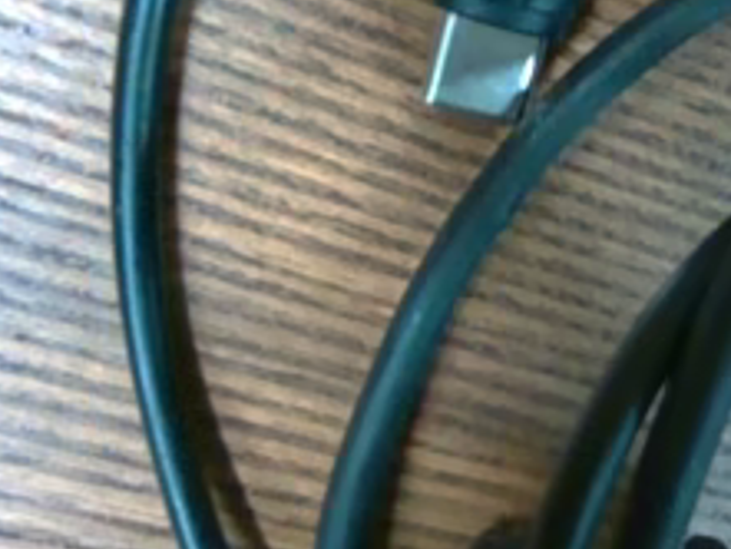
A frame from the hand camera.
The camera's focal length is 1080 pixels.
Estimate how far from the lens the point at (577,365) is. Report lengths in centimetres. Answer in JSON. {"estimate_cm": 9.3}
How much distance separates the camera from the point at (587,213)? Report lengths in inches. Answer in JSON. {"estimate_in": 3.5}
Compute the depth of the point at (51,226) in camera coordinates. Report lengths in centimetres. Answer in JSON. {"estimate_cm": 8.7}
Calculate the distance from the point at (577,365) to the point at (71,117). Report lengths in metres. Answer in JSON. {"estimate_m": 0.045}
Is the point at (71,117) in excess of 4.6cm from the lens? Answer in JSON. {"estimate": true}
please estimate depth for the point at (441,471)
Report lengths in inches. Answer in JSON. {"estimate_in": 3.8}
